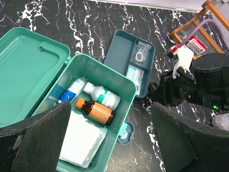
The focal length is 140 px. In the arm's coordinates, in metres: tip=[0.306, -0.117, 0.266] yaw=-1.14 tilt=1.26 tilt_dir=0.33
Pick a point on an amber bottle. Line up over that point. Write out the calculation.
Amber bottle: pixel (96, 111)
Spot straight below the gripper: (86, 123)
Error right in the picture: about 0.026 m
Error up in the picture: about 0.033 m
Picture right, in the arm's axes = (cos(yaw), sin(yaw)) = (cos(-1.14), sin(-1.14)) = (0.418, -0.909)
Picture up, in the arm's axes = (-sin(yaw), cos(yaw)) = (0.909, 0.418)
Move = error right * picture right + error up * picture up = 0.026 * (0.418, -0.909) + 0.033 * (0.909, 0.418) = (0.041, -0.010) m
New position = tip + move = (0.306, -0.117) + (0.041, -0.010) = (0.347, -0.127) m
Distance to move = sqrt(0.041^2 + (-0.010)^2) = 0.042 m
Lined up before the move (within 0.02 m)? 0.042 >= 0.02, so no
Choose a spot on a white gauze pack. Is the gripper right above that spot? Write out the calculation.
White gauze pack: pixel (80, 140)
Spot straight below the gripper: (86, 123)
Error right in the picture: about -0.010 m
Error up in the picture: about -0.035 m
Picture right, in the arm's axes = (cos(yaw), sin(yaw)) = (cos(-1.14), sin(-1.14)) = (0.418, -0.909)
Picture up, in the arm's axes = (-sin(yaw), cos(yaw)) = (0.909, 0.418)
Move = error right * picture right + error up * picture up = -0.010 * (0.418, -0.909) + (-0.035) * (0.909, 0.418) = (-0.036, -0.006) m
New position = tip + move = (0.306, -0.117) + (-0.036, -0.006) = (0.270, -0.123) m
Distance to move = sqrt((-0.036)^2 + (-0.006)^2) = 0.036 m
Lined up (within 0.02 m)? 0.036 >= 0.02, so no
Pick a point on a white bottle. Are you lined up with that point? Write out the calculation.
White bottle: pixel (103, 97)
Spot straight below the gripper: (86, 123)
Error right in the picture: about 0.041 m
Error up in the picture: about 0.070 m
Picture right, in the arm's axes = (cos(yaw), sin(yaw)) = (cos(-1.14), sin(-1.14)) = (0.418, -0.909)
Picture up, in the arm's axes = (-sin(yaw), cos(yaw)) = (0.909, 0.418)
Move = error right * picture right + error up * picture up = 0.041 * (0.418, -0.909) + 0.070 * (0.909, 0.418) = (0.081, -0.008) m
New position = tip + move = (0.306, -0.117) + (0.081, -0.008) = (0.387, -0.125) m
Distance to move = sqrt(0.081^2 + (-0.008)^2) = 0.081 m
Lined up (within 0.02 m)? 0.081 >= 0.02, so no
